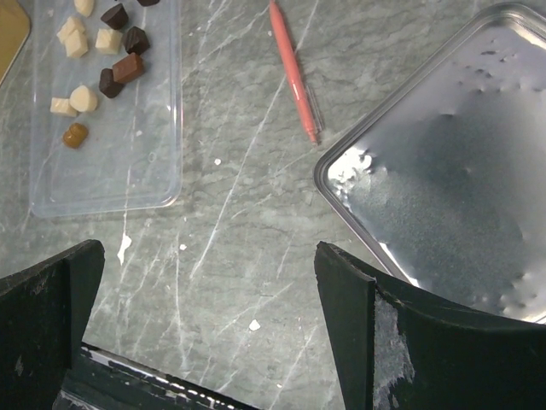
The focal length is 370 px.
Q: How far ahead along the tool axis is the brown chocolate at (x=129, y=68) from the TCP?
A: ~29.7 centimetres
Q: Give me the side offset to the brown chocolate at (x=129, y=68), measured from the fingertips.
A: 10.0 centimetres left
